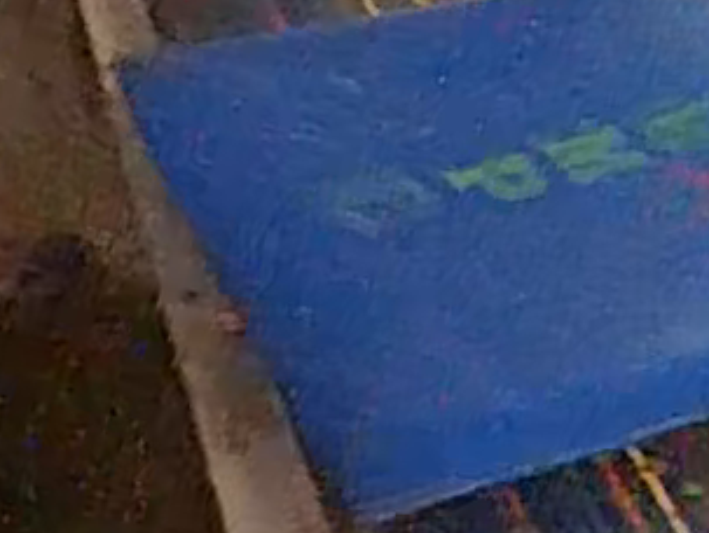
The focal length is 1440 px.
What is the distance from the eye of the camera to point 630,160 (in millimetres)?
782

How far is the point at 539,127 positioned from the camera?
818mm

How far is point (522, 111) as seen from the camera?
82.9 cm

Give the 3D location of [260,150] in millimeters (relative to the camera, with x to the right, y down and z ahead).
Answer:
(-55, -69, 864)

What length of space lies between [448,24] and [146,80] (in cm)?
19.7

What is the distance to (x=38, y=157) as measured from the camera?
1.689 meters

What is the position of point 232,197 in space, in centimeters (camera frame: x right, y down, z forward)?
(-7.0, -4.0, 84.7)

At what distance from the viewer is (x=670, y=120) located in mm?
804

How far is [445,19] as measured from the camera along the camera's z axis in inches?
37.03

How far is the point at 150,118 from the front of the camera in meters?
0.909

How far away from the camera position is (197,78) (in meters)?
0.931

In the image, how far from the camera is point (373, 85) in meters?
0.885

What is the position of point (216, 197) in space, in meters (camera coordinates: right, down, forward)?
(-0.080, -0.041, 0.851)
